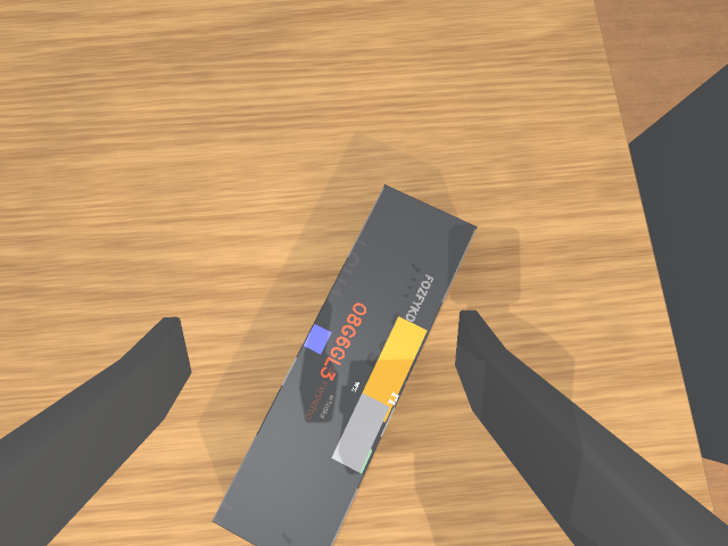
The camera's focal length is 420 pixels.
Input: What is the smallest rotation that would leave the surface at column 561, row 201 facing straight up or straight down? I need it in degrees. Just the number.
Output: 0
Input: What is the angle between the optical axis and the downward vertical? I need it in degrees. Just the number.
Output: 12
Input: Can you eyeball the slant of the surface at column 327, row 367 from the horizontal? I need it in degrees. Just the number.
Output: 0
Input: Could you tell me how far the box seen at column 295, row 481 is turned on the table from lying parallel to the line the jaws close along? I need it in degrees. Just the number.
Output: 62
